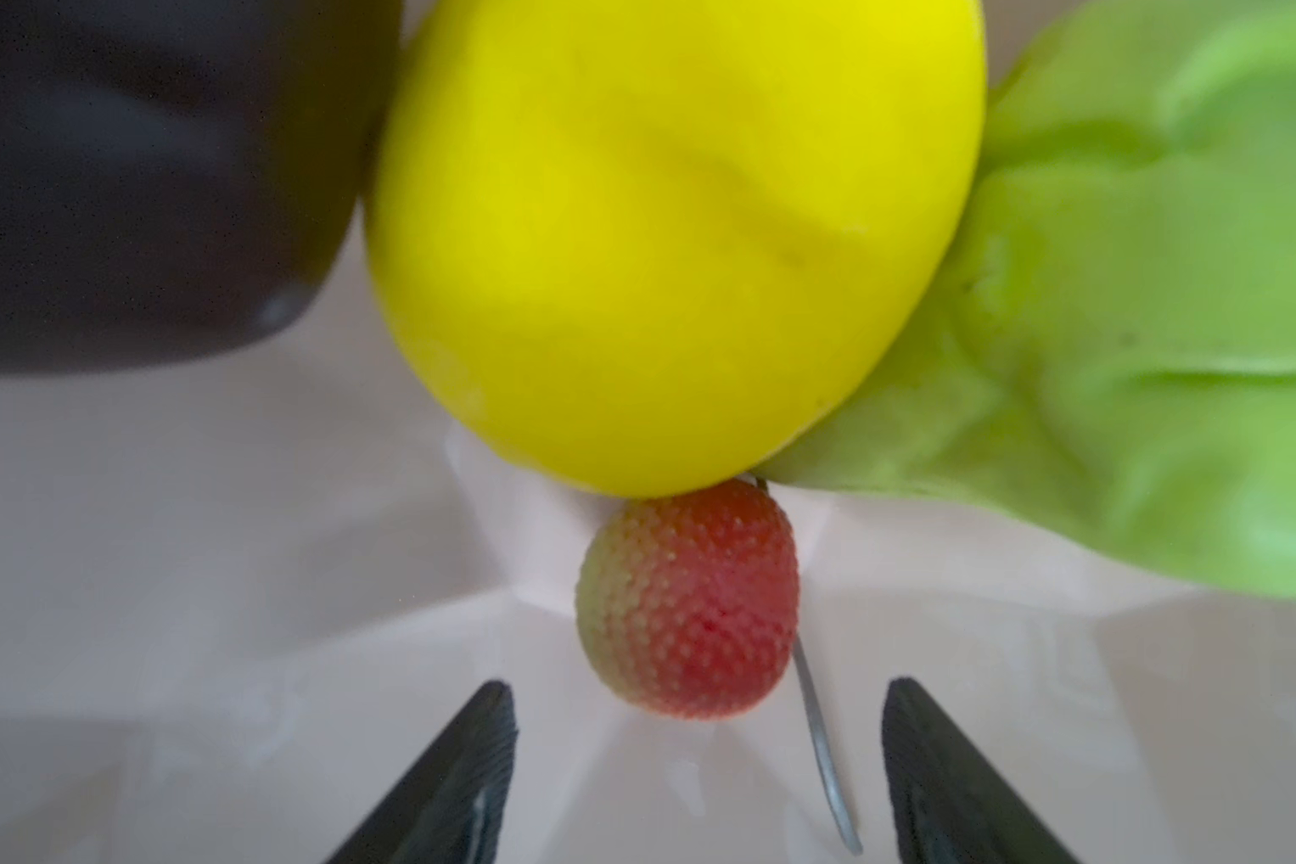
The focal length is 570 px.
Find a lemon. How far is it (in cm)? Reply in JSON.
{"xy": [676, 195], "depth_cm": 5.0}
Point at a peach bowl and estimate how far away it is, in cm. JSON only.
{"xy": [154, 575], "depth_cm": 8.5}
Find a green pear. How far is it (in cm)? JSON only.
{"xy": [1213, 301], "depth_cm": 4.9}
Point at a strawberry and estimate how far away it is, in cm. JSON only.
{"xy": [689, 601], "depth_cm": 8.0}
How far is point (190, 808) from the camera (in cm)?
8.7
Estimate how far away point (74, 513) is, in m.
0.078
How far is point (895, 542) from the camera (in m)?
0.120
